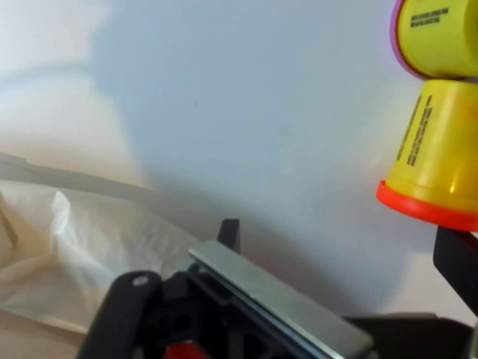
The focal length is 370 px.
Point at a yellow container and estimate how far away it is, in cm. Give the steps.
Pixel: (439, 185)
Opposite edges: (433, 223), (463, 82)
Size in the image = √((463 − 433)² + (223 − 82)²) = 144 px
True size ≈ 5.6 cm
Distance from the camera = focal length × true size ÷ size in the image = 370 × 5.6 ÷ 144 = 14.4 cm
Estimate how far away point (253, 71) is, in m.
0.18
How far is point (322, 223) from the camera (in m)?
0.20
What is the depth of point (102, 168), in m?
0.20
